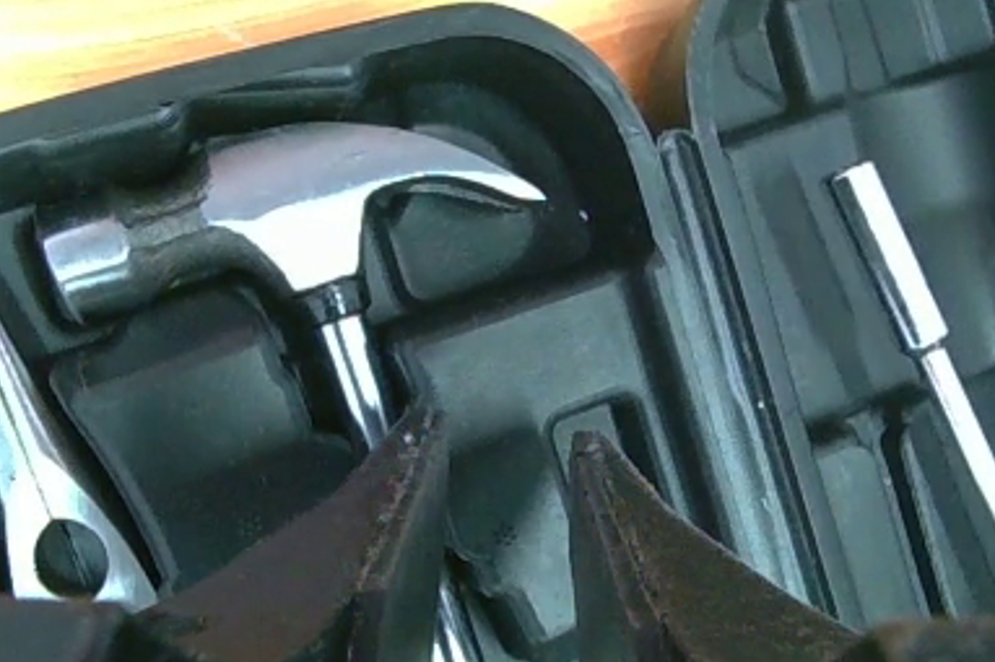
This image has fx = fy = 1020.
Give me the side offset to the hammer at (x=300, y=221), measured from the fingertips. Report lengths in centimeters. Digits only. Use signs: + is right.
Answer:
-3.1
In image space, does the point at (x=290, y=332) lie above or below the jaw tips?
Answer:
above
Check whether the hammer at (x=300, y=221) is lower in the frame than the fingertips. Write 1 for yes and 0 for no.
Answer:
0
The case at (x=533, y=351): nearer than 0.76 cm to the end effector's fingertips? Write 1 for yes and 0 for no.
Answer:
0
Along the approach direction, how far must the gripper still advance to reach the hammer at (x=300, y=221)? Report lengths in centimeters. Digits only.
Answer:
2.7
